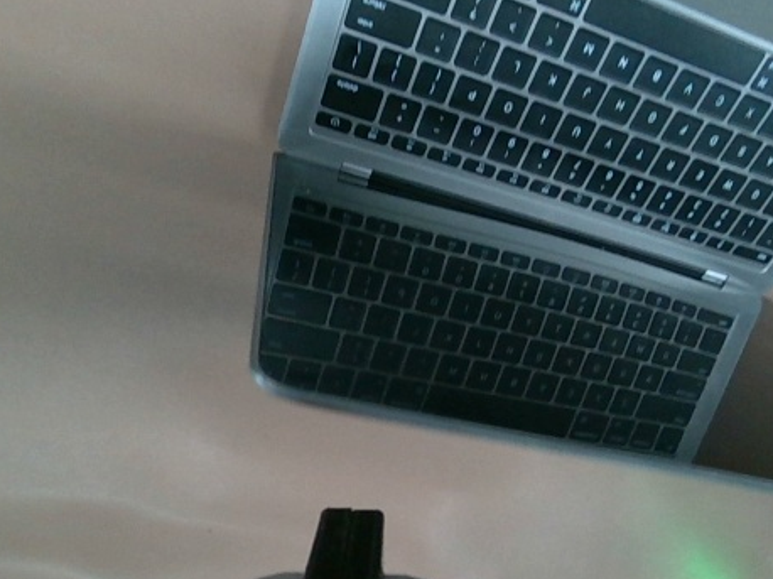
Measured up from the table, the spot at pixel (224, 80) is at 0.0 cm.
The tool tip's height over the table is 20.7 cm.
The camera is 30.7 cm above the table.
